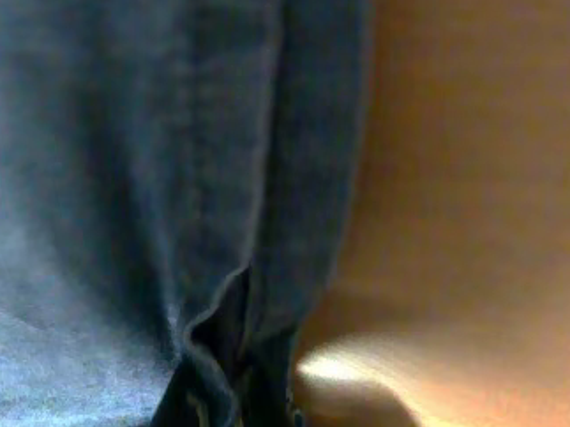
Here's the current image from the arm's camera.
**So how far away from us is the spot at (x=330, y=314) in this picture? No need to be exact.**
9 centimetres.

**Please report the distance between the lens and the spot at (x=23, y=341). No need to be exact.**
10 centimetres.

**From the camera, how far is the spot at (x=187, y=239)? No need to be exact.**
9 centimetres.

